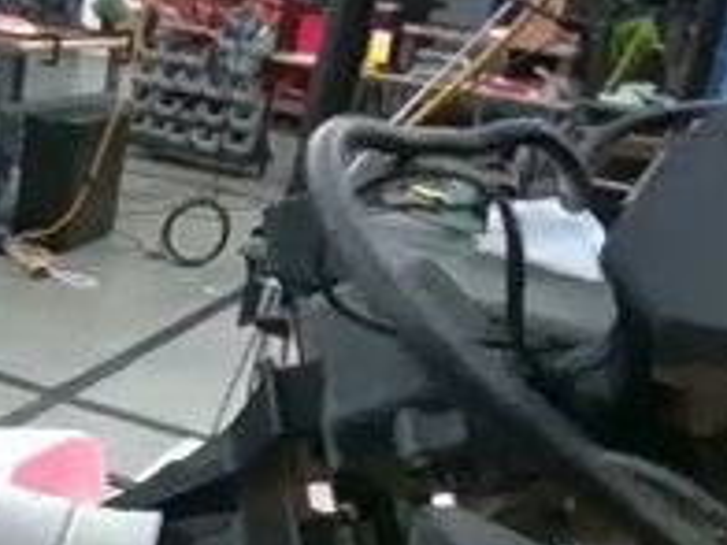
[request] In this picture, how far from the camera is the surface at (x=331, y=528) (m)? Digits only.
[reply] 0.339
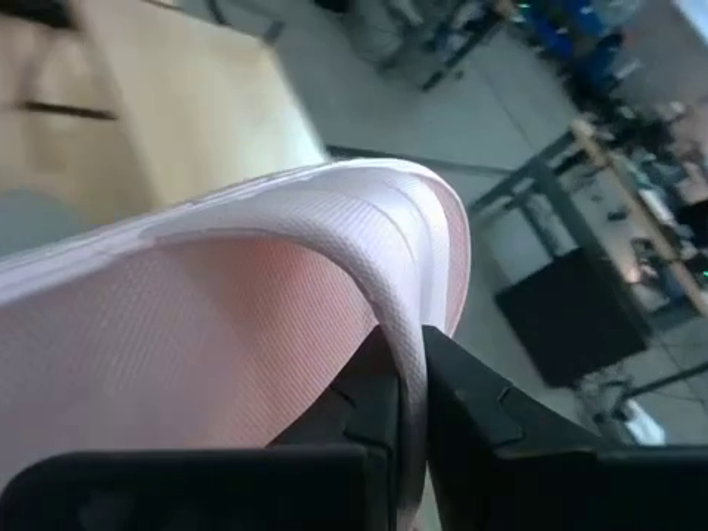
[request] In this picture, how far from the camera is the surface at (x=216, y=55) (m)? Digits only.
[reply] 0.454
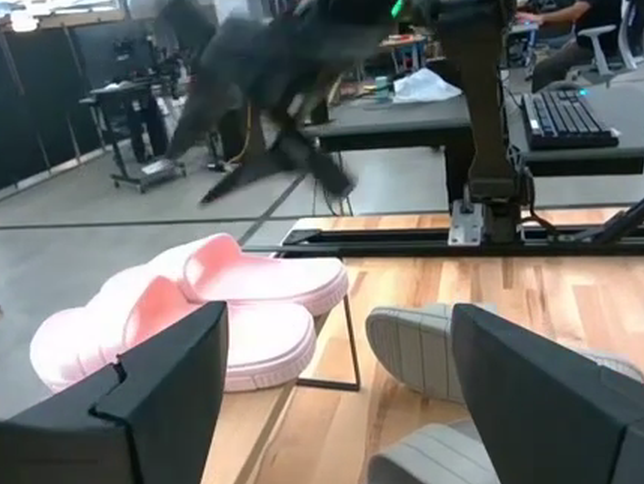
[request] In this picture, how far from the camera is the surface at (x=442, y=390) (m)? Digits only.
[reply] 0.532
